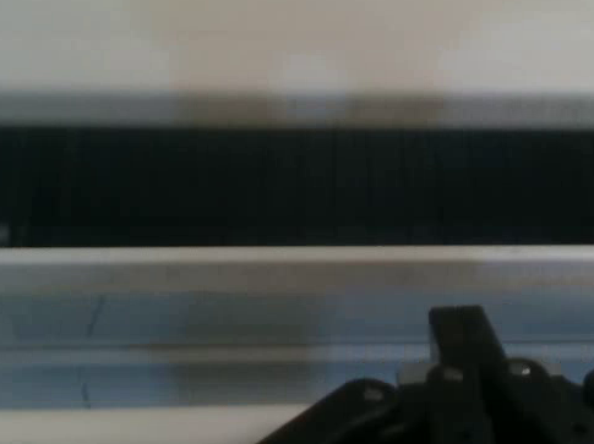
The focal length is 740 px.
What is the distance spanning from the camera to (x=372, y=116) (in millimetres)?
214

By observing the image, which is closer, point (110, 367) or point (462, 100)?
point (462, 100)

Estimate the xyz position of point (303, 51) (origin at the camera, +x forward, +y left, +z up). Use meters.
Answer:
(0.214, -0.002, 0.049)

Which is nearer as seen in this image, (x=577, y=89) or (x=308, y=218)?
(x=577, y=89)

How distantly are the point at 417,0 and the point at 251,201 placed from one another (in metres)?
0.302

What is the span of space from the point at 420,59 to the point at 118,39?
8.7cm

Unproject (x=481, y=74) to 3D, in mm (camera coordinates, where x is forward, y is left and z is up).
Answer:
(212, -53, 43)

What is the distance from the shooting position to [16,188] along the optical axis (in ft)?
1.451

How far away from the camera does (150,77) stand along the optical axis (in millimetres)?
210

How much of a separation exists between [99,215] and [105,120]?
298 millimetres

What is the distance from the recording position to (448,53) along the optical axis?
0.703ft

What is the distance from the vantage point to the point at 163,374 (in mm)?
474

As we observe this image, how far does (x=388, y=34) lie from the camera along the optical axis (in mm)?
217

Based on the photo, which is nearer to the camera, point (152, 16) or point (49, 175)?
point (152, 16)

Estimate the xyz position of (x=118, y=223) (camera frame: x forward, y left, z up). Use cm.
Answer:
(50.1, 11.9, -0.1)

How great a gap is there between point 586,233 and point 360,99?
0.347 m

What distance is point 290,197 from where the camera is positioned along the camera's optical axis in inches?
20.19

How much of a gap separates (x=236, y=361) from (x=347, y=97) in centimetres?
29.8

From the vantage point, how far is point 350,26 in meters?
0.218

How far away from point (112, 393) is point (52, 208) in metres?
0.124

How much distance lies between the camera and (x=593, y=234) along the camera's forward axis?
503 mm
